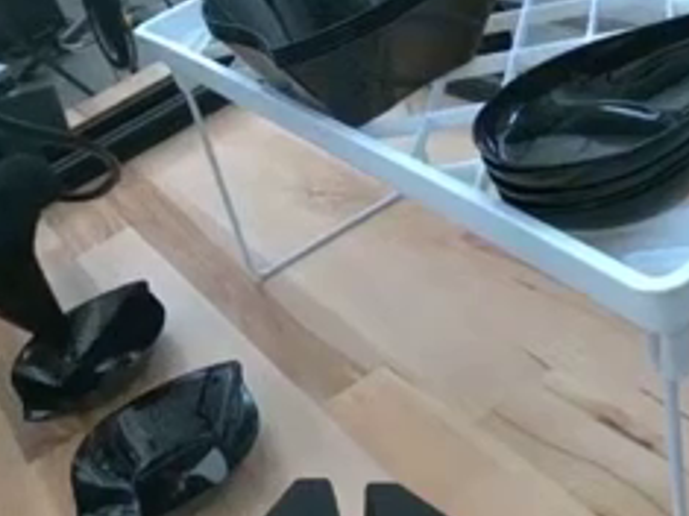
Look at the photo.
What depth does the camera see the spot at pixel (599, 435) at, in centimeters? Digits only.

37.0

How far is the spot at pixel (247, 315) located from the spot at pixel (21, 279), in centimeters? Digits only.

12.0

Looking at this photo, what's the depth of the spot at pixel (21, 279), in centimeters? Digits only.

45.7

Check which of the spot at pixel (403, 444) and the spot at pixel (247, 315) is farther from the camera.

spot at pixel (247, 315)

Given the spot at pixel (441, 414) and the spot at pixel (620, 277), return the one closer to the camera.

spot at pixel (620, 277)

Could you tell me how far apart the spot at pixel (599, 435) and the spot at pixel (403, 444) really are, in centimeters? Digits only.

7.7

is the camera less than 40 cm away from the spot at pixel (464, 183)
(Y/N)

Y.

Find the distance between the spot at pixel (441, 414) and the spot at pixel (464, 183). Give it in centimeters. Digits only.

16.7

